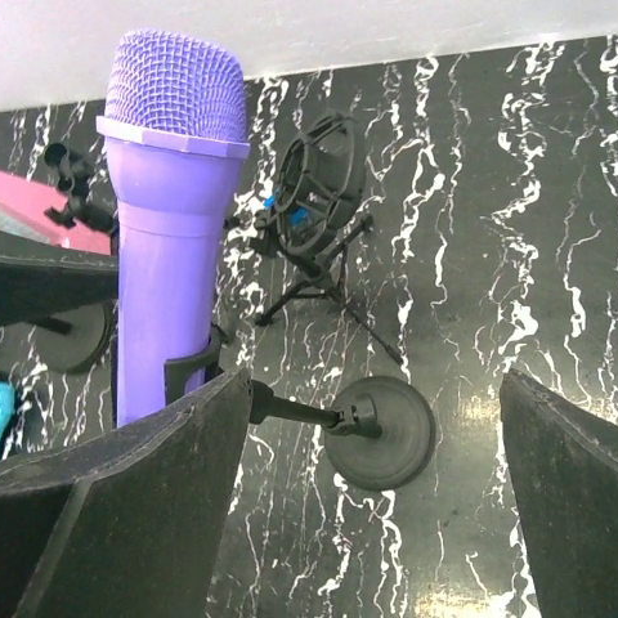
Which image half, left or right, should the arm drop a lid in so it shares a side with the purple microphone? Answer: left
If the purple microphone were pushed sideways toward the image's nearest edge, would it go left or right? Answer: left
